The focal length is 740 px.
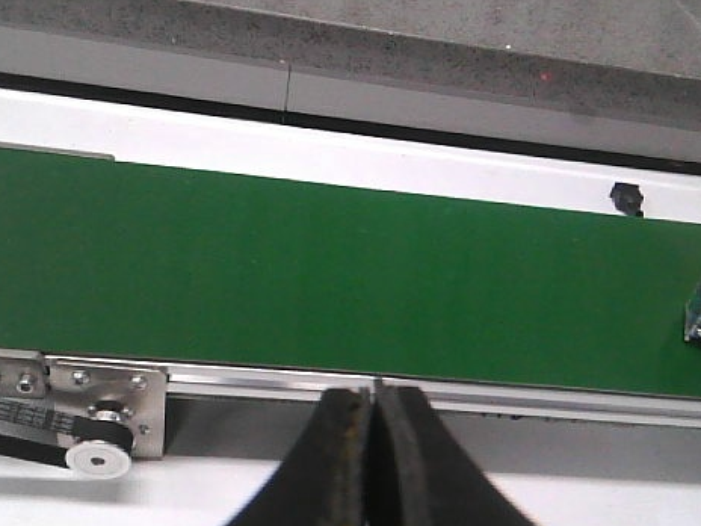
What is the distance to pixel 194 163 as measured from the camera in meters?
0.569

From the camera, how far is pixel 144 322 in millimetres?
349

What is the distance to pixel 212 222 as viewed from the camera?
16.21 inches

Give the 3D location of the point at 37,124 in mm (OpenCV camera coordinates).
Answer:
(-237, -105, 572)

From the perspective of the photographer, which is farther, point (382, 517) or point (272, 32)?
point (272, 32)

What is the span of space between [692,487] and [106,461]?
31.3 cm

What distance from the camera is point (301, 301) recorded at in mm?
377

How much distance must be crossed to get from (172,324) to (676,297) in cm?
28.1

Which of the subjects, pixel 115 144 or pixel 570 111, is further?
pixel 570 111

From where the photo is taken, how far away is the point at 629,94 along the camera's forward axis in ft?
2.004

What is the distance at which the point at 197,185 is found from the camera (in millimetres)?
435

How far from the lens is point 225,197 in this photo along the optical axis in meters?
0.431

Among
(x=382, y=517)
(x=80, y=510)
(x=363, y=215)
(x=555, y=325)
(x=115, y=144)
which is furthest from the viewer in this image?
(x=115, y=144)

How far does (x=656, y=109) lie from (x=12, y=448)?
21.27 inches

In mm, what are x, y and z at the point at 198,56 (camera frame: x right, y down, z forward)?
(-120, -163, 594)

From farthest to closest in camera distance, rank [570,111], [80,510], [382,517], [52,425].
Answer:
[570,111] → [80,510] → [52,425] → [382,517]

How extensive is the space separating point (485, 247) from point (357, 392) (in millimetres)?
325

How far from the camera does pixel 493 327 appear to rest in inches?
15.12

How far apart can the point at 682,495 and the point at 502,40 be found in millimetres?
368

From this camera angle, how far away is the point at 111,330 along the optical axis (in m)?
0.343

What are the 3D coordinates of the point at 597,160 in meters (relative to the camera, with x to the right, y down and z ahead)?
(0.225, -0.093, 0.670)

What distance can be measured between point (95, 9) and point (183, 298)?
30.6 cm

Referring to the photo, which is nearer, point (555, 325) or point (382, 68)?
point (555, 325)
